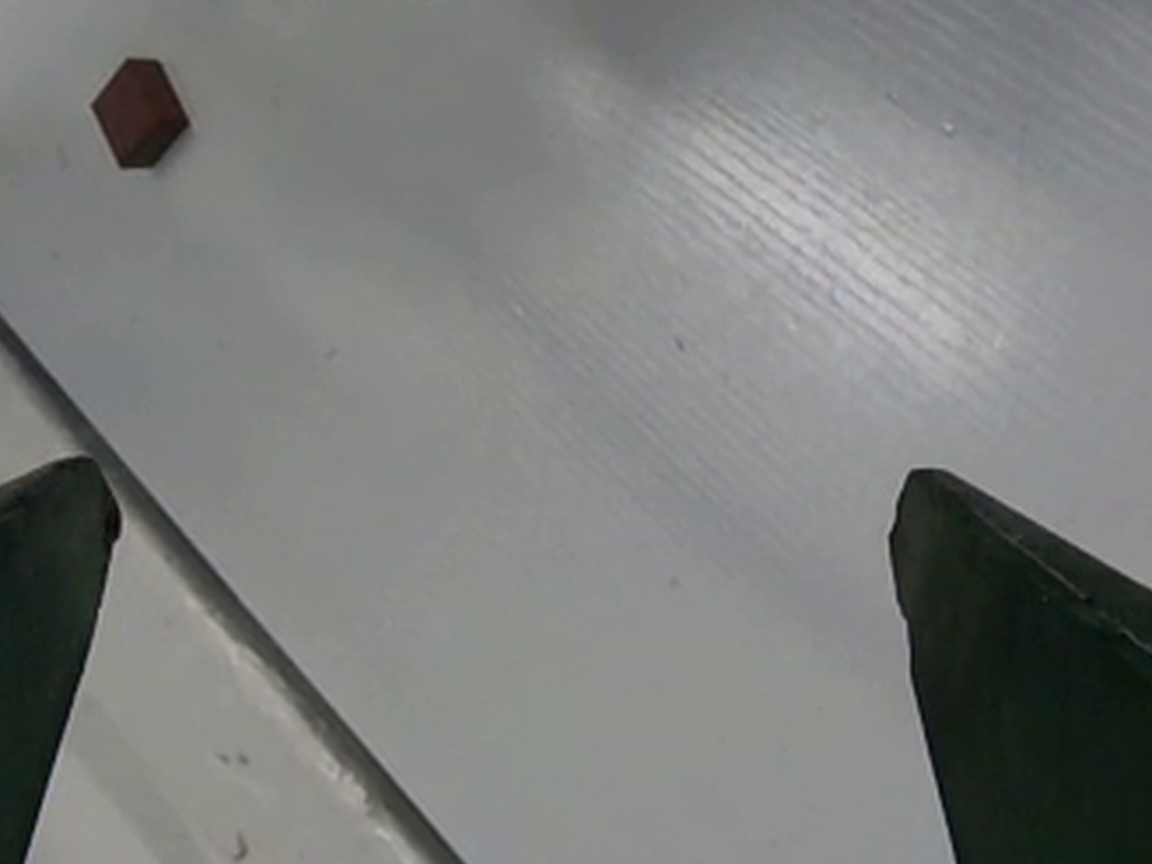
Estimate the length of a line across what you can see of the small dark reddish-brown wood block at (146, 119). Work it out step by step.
Real size ≈ 3.3 cm
Edge pixels: (110, 83), (172, 145)
Size in pixels = √((172 - 110)² + (145 - 83)²) = 88 px
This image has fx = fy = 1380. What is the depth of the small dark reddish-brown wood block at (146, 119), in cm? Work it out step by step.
Distance from the camera = focal length × real size / size in pixels = 1380 × 3.3 / 88 = 51.8 cm
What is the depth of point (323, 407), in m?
0.472
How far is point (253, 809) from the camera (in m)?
0.509
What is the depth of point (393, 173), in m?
0.442
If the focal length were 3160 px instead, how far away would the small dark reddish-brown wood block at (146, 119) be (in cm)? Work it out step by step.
Distance from the camera = focal length × real size / size in pixels = 3160 × 3.3 / 88 = 118.5 cm
